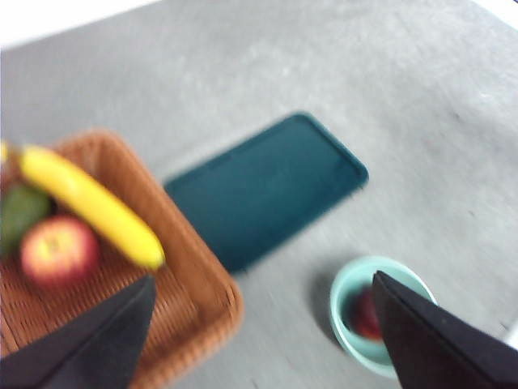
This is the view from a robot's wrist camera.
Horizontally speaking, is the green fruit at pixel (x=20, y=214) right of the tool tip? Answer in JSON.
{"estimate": false}
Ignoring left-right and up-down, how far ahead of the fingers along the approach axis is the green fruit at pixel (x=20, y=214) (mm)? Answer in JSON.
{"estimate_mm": 242}
